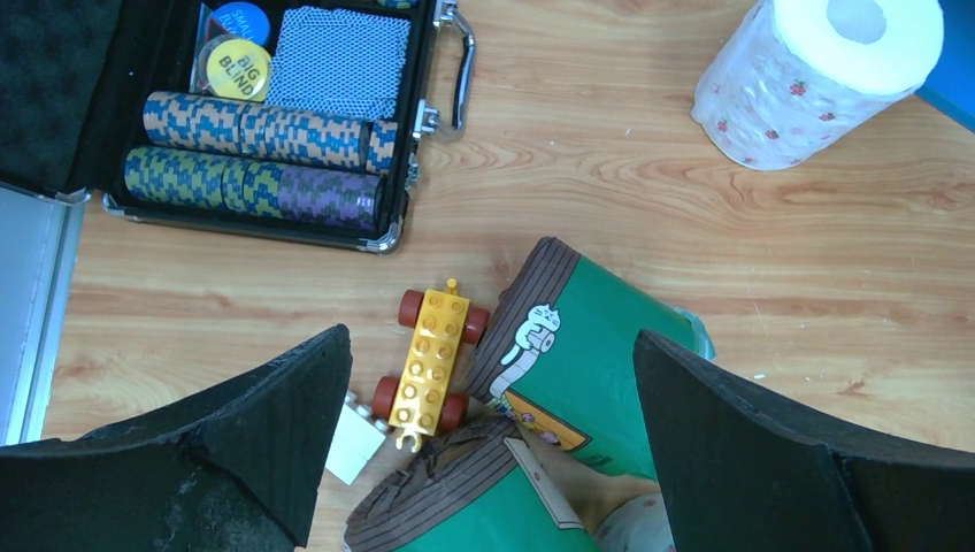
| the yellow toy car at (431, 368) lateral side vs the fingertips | left |
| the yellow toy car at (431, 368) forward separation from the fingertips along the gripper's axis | 8.6 centimetres |
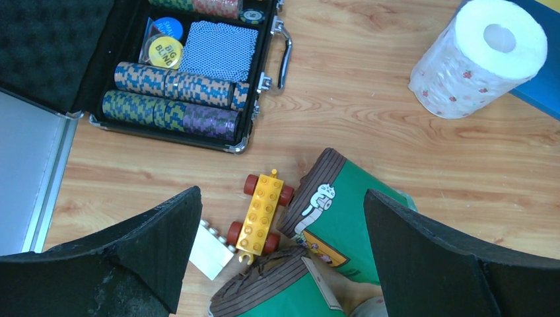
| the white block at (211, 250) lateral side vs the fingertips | left |
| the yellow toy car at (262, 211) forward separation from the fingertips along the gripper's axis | 9.4 centimetres |
